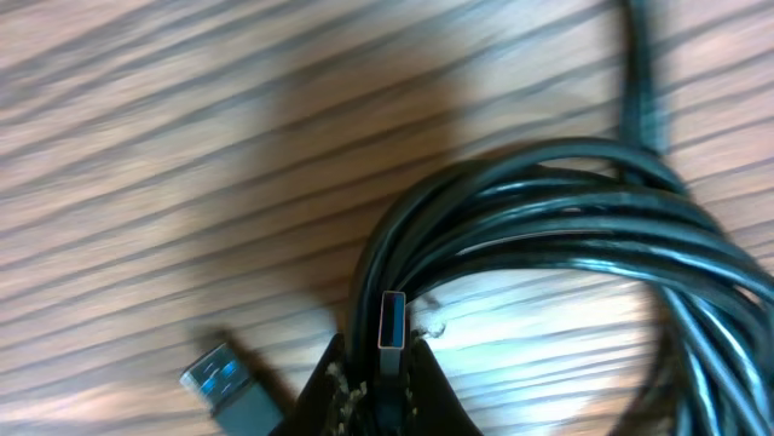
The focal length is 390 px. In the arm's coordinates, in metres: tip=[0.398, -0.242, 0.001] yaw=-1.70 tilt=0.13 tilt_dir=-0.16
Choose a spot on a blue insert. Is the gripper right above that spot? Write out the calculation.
Blue insert: at (393, 326)
Going straight down, the gripper lands at: (384, 358)
Error right in the picture ≈ 0.002 m
Error up in the picture ≈ 0.019 m
Picture right, in the arm's axes = (cos(yaw), sin(yaw)) = (cos(-1.70), sin(-1.70)) = (-0.129, -0.992)
Picture up, in the arm's axes = (-sin(yaw), cos(yaw)) = (0.992, -0.129)
Move = error right × picture right + error up × picture up = 0.002 × (-0.129, -0.992) + 0.019 × (0.992, -0.129) = (0.019, -0.004) m
Target = tip + move = (0.398, -0.242) + (0.019, -0.004) = (0.417, -0.246) m
Distance to move = √(0.019² + (-0.004)²) = 0.019 m
Lined up (within 0.02 m)? 0.019 < 0.02, so yes
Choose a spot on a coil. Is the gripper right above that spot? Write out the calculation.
Coil: at (544, 224)
Going straight down, the gripper lands at: (384, 358)
Error right in the picture ≈ 0.034 m
Error up in the picture ≈ 0.035 m
Picture right, in the arm's axes = (cos(yaw), sin(yaw)) = (cos(-1.70), sin(-1.70)) = (-0.129, -0.992)
Picture up, in the arm's axes = (-sin(yaw), cos(yaw)) = (0.992, -0.129)
Move = error right × picture right + error up × picture up = 0.034 × (-0.129, -0.992) + 0.035 × (0.992, -0.129) = (0.030, -0.038) m
Target = tip + move = (0.398, -0.242) + (0.030, -0.038) = (0.428, -0.280) m
Distance to move = √(0.030² + (-0.038)²) = 0.048 m
Lined up (within 0.02 m)? 0.048 ≥ 0.02, so no
